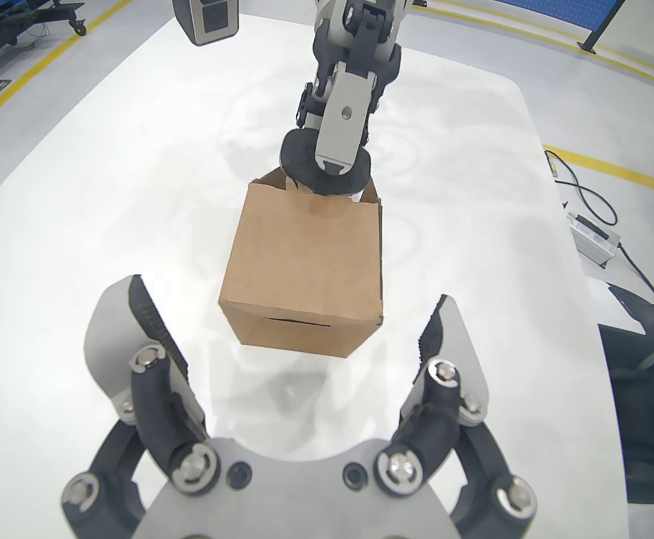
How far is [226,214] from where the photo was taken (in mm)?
247

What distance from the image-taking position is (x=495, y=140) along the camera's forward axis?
376 millimetres

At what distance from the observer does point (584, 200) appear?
50.23 inches

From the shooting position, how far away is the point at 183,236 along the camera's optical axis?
228mm

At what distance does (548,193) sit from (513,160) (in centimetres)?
5.9

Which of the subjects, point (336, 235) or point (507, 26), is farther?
point (507, 26)

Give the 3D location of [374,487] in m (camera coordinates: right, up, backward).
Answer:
(0.010, -0.045, -0.054)

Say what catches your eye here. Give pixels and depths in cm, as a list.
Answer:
- carton (306,276): 13.8 cm
- small grey box (592,236): 110.4 cm

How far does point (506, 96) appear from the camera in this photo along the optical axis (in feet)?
1.470

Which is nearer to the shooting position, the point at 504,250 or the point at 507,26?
the point at 504,250

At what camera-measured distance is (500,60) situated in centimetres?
188.2

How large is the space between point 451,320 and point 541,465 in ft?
0.580

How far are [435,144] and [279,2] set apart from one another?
2.565 meters

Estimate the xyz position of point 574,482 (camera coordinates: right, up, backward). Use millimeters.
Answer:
(178, -151, -182)

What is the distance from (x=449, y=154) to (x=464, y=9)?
2930mm

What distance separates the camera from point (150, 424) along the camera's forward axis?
0.196 ft

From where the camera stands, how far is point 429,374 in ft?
0.274

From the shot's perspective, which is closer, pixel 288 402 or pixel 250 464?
pixel 250 464
